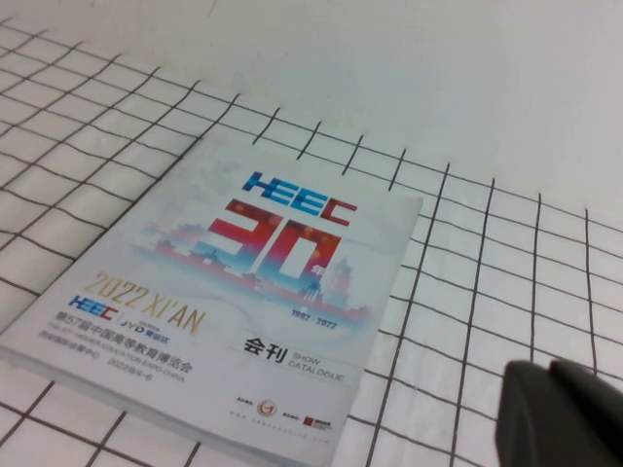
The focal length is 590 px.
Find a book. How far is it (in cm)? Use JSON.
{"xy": [233, 292], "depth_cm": 42.5}
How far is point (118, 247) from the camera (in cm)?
43.8
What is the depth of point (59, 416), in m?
0.34
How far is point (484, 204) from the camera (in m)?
0.59
